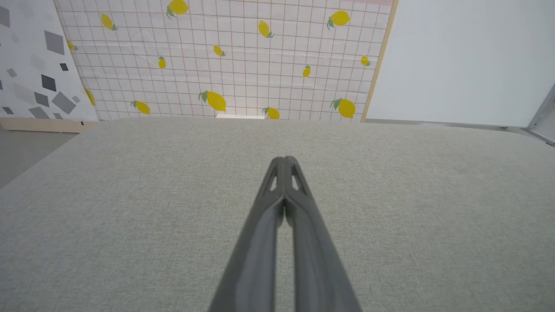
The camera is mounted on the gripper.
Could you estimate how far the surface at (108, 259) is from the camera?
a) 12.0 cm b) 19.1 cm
b
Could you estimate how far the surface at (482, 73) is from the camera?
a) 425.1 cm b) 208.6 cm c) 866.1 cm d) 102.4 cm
d
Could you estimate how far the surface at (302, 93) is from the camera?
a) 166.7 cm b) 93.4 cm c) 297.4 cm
b
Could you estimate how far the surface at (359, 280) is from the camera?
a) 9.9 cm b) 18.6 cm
b
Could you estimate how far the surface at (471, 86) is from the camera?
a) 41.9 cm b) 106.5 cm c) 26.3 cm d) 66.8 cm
b
